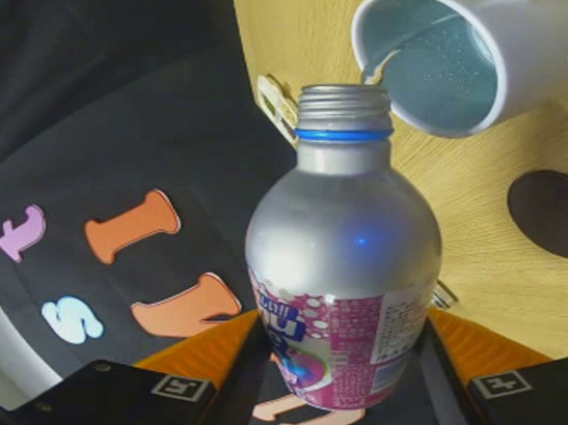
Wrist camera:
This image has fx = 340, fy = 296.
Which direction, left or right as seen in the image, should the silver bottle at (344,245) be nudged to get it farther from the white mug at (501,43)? Left.
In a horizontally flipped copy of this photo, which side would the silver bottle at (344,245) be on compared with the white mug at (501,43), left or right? Right.
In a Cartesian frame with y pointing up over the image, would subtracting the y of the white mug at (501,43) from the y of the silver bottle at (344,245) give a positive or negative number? Negative.
